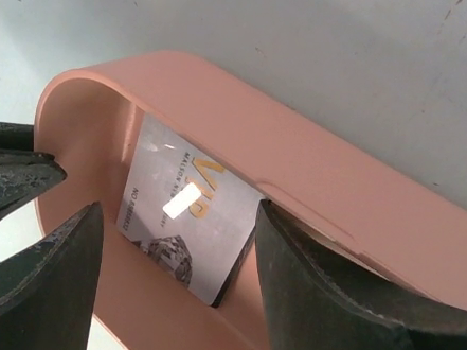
The forward distance from the fingertips along the gripper's pointing direction to the white VIP card located at 186,216 is ten millimetres.
The TCP must translate sideways to align with the white VIP card located at 186,216, by three millimetres to the right.
